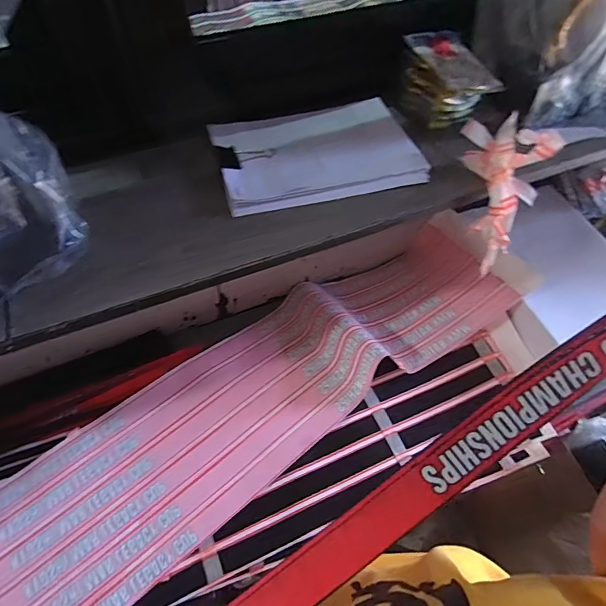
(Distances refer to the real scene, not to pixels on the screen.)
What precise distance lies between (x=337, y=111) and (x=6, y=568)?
0.661m

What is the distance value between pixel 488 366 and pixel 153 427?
1.592 feet

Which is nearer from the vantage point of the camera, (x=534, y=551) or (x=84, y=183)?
(x=84, y=183)

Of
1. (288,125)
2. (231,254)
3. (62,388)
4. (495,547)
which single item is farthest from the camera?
(495,547)

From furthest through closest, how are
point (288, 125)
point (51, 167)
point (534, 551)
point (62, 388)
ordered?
point (534, 551) → point (62, 388) → point (288, 125) → point (51, 167)

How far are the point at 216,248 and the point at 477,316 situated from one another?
0.402m

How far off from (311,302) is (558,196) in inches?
18.37

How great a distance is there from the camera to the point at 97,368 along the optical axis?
62.2cm

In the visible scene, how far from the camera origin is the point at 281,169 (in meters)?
0.450

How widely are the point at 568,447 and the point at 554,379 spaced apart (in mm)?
688

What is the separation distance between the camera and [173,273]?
42.0 cm

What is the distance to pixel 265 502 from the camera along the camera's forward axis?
0.525 meters

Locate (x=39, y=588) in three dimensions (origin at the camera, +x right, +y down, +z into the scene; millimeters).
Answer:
(-296, 321, 474)

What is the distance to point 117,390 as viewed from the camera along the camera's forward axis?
0.634m

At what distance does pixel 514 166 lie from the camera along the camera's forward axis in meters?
0.443

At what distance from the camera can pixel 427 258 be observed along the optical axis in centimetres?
70.2

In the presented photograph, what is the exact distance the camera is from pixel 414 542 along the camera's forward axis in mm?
1239

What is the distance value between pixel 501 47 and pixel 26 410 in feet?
2.566

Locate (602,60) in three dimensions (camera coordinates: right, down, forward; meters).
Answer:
(0.339, -0.274, 0.476)

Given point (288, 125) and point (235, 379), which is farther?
point (235, 379)

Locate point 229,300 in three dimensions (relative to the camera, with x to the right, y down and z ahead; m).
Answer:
(-0.114, -0.004, 0.653)

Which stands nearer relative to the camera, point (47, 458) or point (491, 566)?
point (491, 566)

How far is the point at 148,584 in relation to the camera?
478mm
